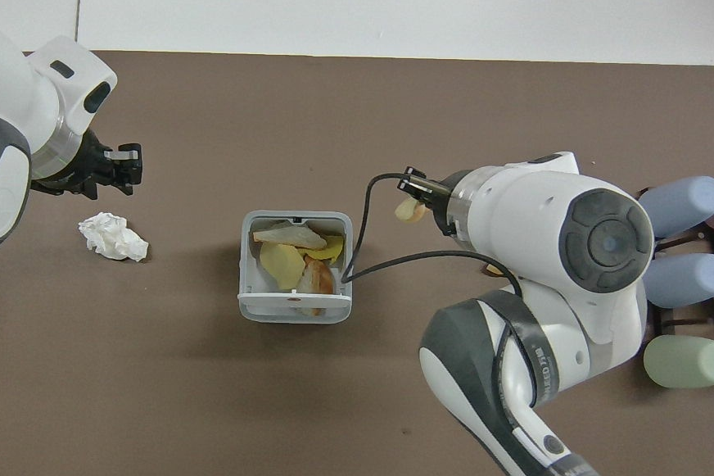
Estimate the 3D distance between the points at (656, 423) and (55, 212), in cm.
98.5
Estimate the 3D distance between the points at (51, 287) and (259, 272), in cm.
32.0
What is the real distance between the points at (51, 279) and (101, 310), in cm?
9.2
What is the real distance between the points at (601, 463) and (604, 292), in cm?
58.4
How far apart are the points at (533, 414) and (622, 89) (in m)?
0.748
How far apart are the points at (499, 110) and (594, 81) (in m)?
0.168
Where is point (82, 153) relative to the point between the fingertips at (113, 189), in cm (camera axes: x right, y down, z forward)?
2.8, -1.0, -16.5
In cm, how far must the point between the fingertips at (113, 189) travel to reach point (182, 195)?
19.7
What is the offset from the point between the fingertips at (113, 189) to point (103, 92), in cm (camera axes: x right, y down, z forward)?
5.8, -5.9, -19.2
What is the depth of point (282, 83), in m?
0.928
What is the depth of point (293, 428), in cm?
85.0
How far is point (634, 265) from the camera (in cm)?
38.8
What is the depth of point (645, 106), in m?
0.927
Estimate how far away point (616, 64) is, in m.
0.933
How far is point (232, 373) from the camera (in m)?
0.856
